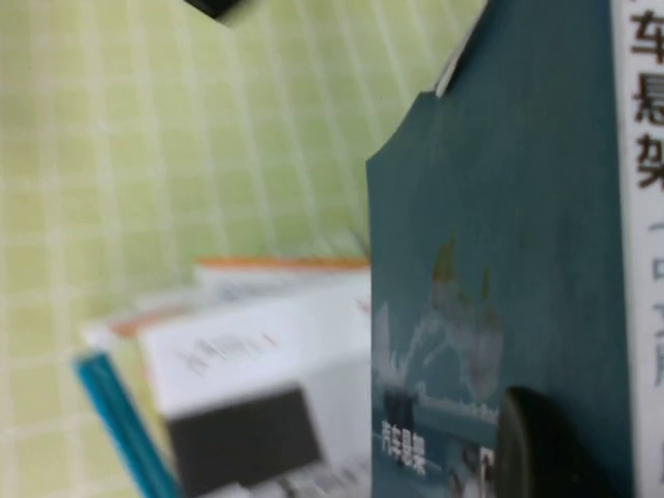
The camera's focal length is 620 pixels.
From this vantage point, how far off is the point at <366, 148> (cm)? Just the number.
59.3
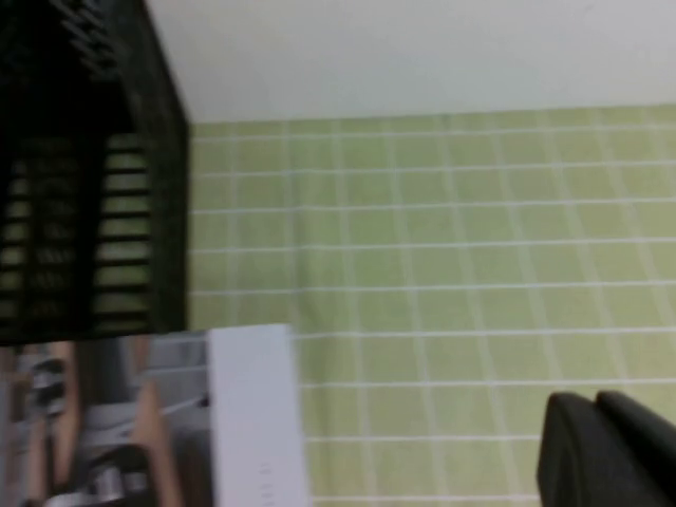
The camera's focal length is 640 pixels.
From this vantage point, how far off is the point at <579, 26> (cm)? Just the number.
52.5
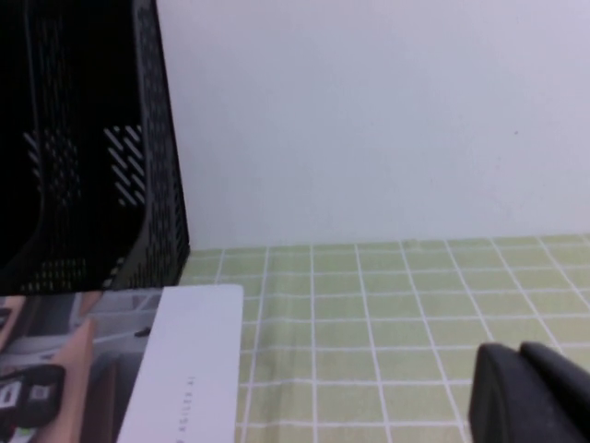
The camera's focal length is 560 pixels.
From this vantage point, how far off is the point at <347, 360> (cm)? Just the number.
43.9
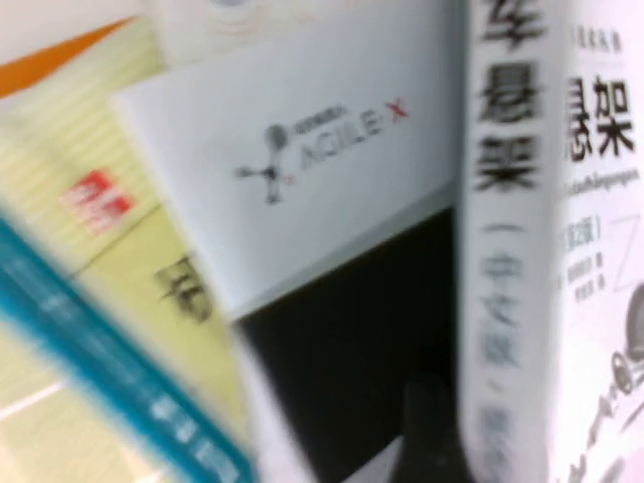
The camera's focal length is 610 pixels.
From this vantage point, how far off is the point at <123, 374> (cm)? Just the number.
16.6
